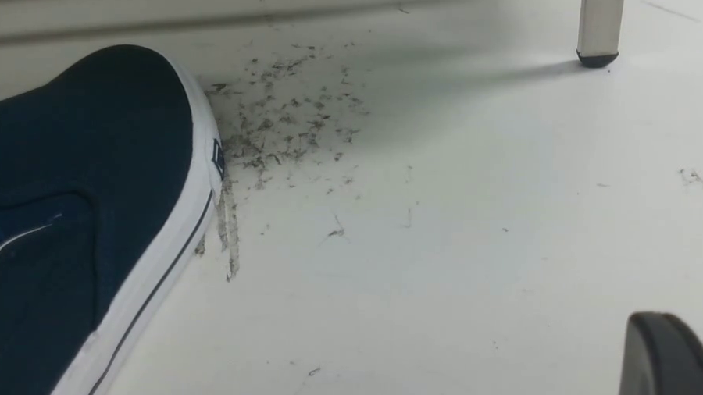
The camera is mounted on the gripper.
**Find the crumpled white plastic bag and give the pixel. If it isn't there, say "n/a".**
n/a

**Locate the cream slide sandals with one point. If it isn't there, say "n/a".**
n/a

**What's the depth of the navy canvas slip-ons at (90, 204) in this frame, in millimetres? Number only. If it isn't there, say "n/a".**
269

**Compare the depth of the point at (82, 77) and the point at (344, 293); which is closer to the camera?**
point at (344, 293)

